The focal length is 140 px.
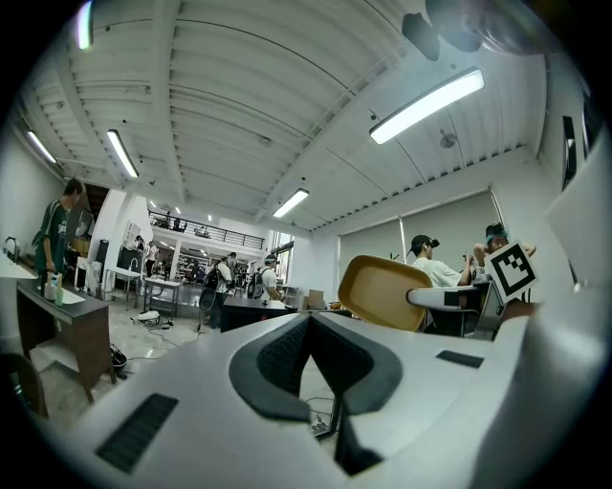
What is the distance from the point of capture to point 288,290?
442.8 cm

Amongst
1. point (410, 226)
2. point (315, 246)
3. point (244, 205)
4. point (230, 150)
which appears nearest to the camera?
point (230, 150)

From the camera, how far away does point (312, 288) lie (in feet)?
13.734

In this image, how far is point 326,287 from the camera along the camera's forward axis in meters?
3.762

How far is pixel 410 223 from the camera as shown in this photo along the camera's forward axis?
2.458 meters

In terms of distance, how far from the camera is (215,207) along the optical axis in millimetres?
3280

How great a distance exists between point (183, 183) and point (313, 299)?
4.208 metres

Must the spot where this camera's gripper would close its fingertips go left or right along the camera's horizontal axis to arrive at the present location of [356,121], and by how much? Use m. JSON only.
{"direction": "right", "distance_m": 0.535}

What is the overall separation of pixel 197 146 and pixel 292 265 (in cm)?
442.1

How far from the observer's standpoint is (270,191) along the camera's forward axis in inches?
108.39

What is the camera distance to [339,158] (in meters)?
1.832

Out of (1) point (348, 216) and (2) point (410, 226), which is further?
(1) point (348, 216)

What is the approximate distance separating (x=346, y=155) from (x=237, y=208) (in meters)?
2.956

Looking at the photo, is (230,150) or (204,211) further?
(204,211)

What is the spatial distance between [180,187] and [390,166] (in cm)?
392.0

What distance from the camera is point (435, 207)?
208.3 centimetres

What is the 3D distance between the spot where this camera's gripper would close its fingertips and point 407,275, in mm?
212

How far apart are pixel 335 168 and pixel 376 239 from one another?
5.947 ft

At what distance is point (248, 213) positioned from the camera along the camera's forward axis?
370.4 cm

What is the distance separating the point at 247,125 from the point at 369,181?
79.11 inches

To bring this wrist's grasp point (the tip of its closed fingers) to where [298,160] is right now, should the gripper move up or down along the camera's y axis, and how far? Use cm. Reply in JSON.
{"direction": "up", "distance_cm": 120.0}

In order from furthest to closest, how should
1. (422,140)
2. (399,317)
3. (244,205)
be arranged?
(244,205)
(422,140)
(399,317)

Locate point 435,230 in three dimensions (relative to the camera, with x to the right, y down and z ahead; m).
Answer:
(2.289, -0.224, 2.071)

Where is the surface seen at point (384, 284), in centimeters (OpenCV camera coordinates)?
(14.9, 7.9, 25.3)

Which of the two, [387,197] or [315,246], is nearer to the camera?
[387,197]

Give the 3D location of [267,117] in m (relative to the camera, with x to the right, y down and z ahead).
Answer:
(-0.448, -1.414, 1.291)

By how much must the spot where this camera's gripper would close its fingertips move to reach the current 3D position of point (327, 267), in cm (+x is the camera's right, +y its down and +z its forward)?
(54.9, 62.5, 377.4)
